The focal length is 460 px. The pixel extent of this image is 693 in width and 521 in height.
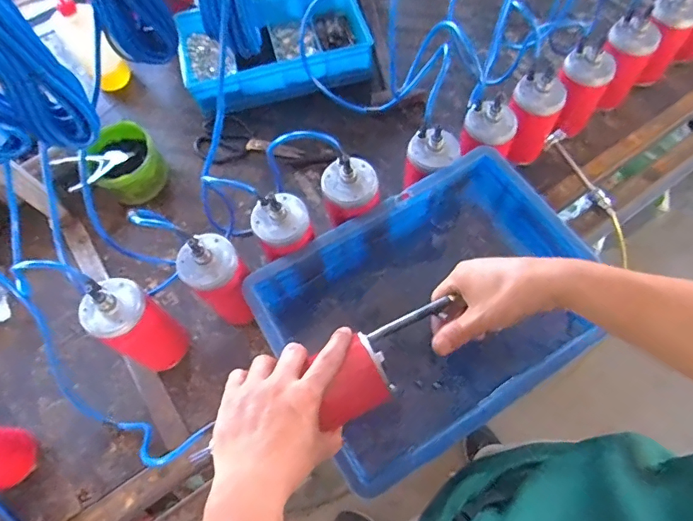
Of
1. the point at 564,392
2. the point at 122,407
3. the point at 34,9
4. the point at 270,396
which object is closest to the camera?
the point at 270,396

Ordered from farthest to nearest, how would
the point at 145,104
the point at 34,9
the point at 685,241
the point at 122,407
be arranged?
the point at 685,241 > the point at 145,104 > the point at 34,9 > the point at 122,407

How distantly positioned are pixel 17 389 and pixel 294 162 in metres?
0.56

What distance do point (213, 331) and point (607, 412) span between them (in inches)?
46.39

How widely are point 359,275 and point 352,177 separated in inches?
5.36

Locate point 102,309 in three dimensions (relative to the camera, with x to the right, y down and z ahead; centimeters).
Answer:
(-28.7, 5.8, 54.1)

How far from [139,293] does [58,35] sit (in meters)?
0.55

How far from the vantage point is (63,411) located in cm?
66.2

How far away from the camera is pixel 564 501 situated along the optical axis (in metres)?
0.35

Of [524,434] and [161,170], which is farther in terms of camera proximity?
[524,434]

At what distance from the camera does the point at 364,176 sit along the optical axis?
1.992 feet

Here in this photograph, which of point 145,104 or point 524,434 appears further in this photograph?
point 524,434

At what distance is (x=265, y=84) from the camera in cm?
83.0

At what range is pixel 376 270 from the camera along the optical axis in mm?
643

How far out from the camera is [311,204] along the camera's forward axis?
78.7cm

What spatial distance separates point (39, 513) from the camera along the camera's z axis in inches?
24.39

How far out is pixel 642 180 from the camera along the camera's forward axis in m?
0.76

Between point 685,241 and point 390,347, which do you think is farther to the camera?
point 685,241

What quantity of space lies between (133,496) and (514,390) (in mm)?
517

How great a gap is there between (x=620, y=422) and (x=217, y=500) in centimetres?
131.7

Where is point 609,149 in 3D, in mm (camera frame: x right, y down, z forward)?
(459, -193, 794)

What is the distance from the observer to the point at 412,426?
572 mm

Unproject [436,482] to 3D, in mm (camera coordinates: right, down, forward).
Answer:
(242, 595, 1224)
